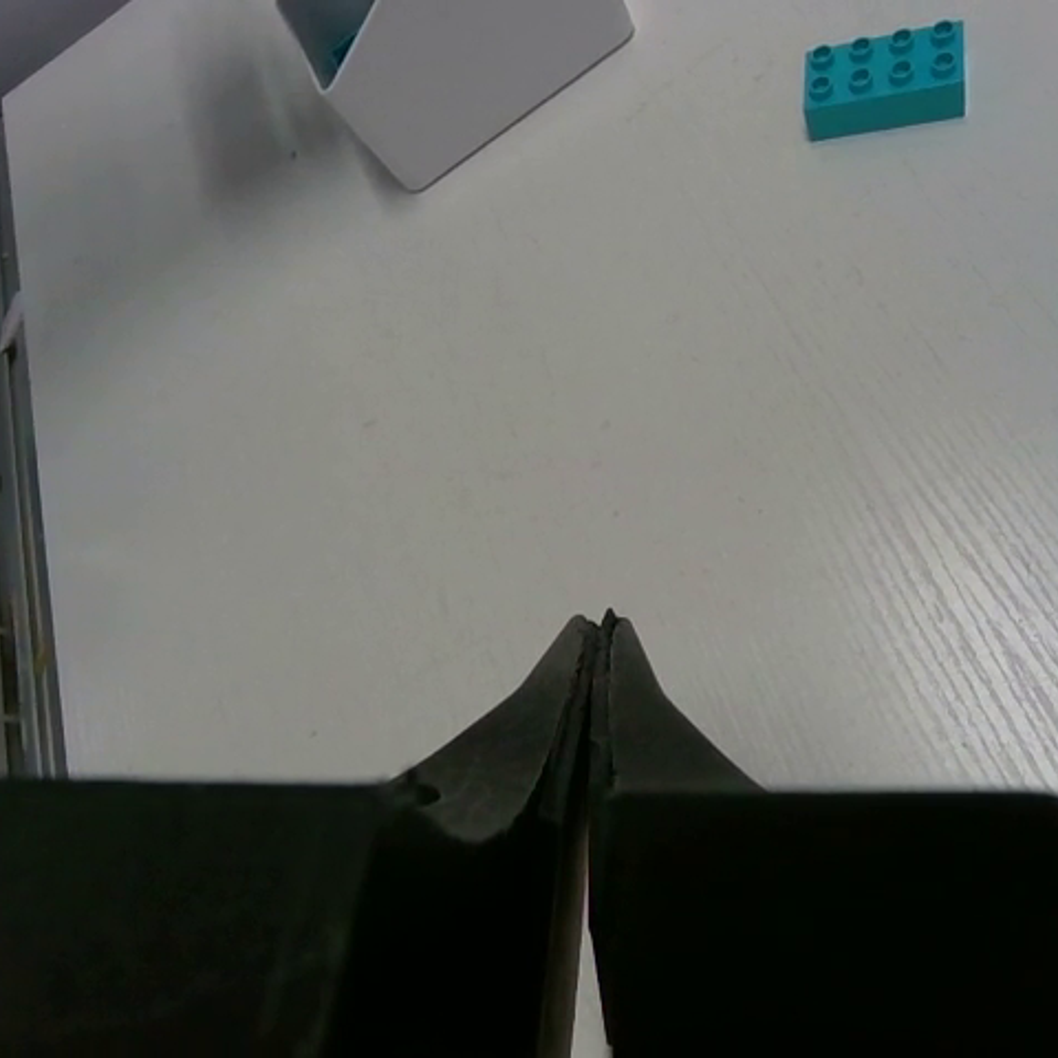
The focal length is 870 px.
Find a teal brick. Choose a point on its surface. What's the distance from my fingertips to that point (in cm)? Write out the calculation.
Where the fingertips would meet: at (601, 638), depth: about 14.9 cm
Teal brick: at (904, 78), depth: about 34.1 cm
Ahead = object depth - fingertip depth = 34.1 - 14.9 = 19.2 cm
Right of the fingertips: about 11.3 cm
Down from the fingertips: about -20.2 cm
Distance = sqrt(ahead^2 + right^2 + down^2) = sqrt(19.2^2 + 11.3^2 + (-20.2)^2) = 30.1 cm
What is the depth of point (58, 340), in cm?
51.8
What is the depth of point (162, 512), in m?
0.440
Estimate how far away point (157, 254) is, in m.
0.511
